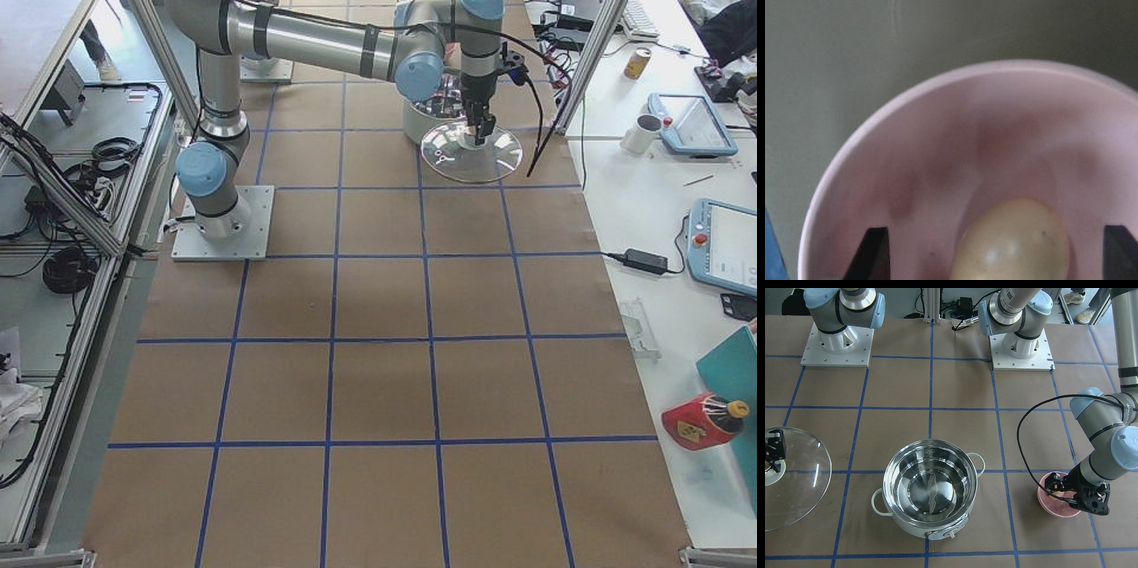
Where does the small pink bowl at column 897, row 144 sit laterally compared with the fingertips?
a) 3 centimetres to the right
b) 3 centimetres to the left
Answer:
b
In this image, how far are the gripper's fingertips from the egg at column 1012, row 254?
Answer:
1 centimetre
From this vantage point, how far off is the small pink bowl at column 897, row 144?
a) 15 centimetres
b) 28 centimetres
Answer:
a
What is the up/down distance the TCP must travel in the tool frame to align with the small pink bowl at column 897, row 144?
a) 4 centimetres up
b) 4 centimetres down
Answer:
a
